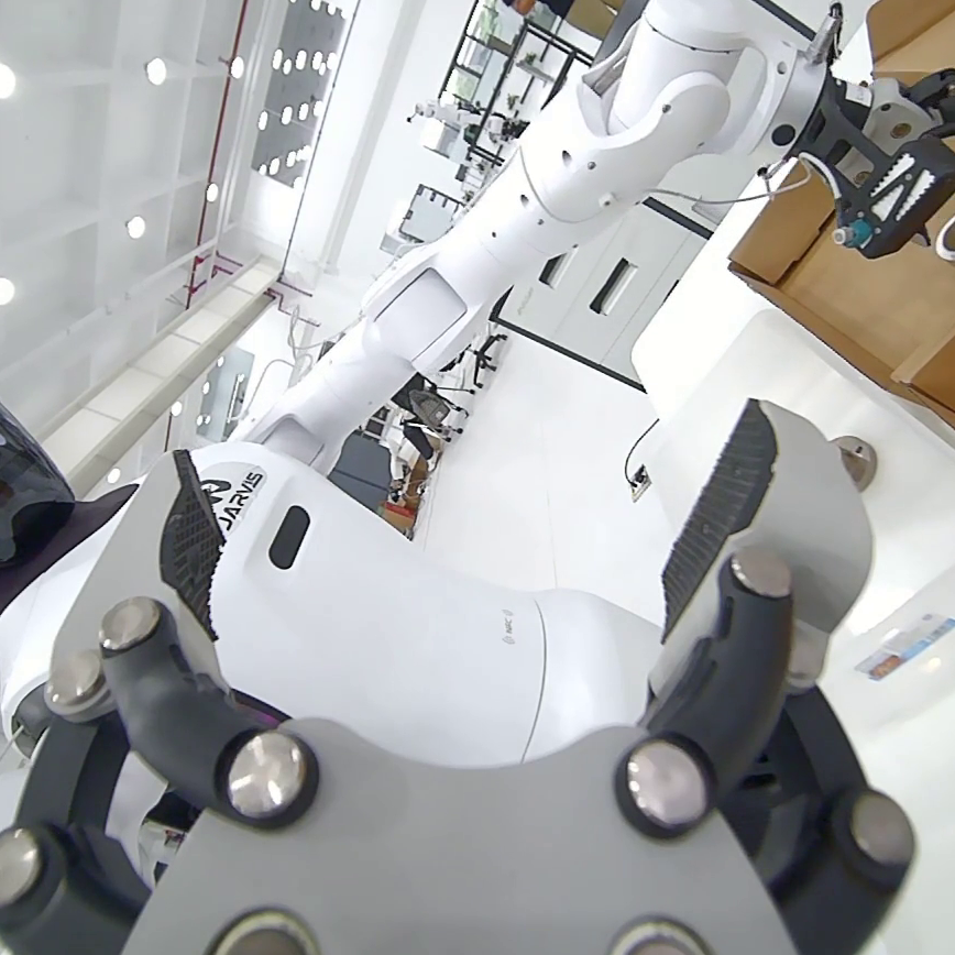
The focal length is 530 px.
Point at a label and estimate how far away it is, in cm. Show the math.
Position in the image: (908, 641)
Edges: (861, 672), (943, 616)
Span in the image = sqrt((943 - 861)**2 + (672 - 616)**2) = 99 px
Actual span ~ 6.8 cm
Depth = focal length * actual span / span in the image = 530 * 6.8 / 99 = 36.4 cm
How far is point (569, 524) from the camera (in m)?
2.722
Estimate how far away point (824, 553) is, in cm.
7.7
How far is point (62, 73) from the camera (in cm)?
421.9
